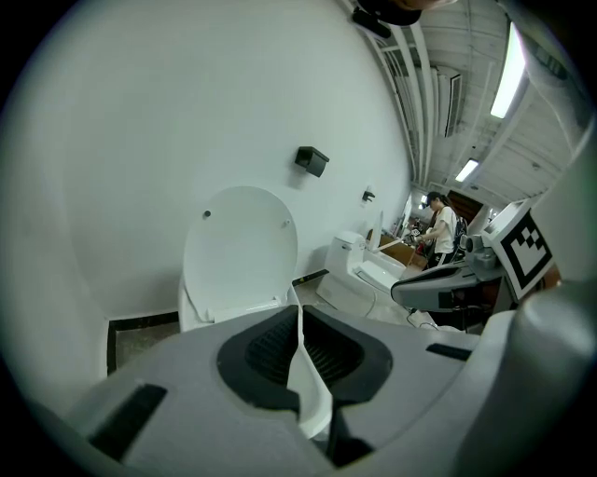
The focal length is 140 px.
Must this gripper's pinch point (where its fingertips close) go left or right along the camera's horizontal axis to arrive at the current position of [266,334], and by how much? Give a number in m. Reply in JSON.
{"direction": "left", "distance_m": 0.025}

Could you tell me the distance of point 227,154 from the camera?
0.504 metres

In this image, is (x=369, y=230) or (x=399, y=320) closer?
(x=399, y=320)

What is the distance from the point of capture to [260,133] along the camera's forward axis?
0.554 meters

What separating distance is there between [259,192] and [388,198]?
287.6 centimetres

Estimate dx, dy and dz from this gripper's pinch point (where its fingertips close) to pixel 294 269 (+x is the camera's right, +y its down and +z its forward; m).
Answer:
(-0.024, 0.069, 0.415)

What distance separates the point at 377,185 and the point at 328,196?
1.157 metres

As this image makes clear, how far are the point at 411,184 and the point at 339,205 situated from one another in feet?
16.725

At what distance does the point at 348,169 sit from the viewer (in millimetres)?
1134

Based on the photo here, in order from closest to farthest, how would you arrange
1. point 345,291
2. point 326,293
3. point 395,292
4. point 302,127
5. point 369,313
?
point 395,292 < point 302,127 < point 369,313 < point 345,291 < point 326,293

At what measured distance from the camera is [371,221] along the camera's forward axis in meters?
2.205

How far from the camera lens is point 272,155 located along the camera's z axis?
644 mm

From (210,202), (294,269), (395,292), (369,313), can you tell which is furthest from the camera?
(369,313)

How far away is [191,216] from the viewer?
511 millimetres

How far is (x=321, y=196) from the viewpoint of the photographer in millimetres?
1035

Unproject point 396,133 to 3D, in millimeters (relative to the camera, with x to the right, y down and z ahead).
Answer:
(1533, -1625, 1640)

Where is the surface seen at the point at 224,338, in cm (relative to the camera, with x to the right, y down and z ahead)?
(-3.6, 5.0, 5.6)

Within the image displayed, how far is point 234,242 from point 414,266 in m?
4.935

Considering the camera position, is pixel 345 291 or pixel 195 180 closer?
pixel 195 180

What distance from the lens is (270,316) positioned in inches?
3.32

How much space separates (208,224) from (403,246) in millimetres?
2508

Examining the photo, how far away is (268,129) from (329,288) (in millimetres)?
1277

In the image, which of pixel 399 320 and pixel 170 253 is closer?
pixel 170 253

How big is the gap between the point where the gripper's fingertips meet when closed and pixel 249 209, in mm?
349

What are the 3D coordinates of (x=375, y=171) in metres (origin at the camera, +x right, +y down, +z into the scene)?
(0.966, -0.827, 1.556)

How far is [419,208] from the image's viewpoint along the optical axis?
458.1 centimetres

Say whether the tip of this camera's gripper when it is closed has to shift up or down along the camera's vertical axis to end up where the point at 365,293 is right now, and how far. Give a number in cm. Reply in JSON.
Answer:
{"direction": "down", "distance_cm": 37.1}
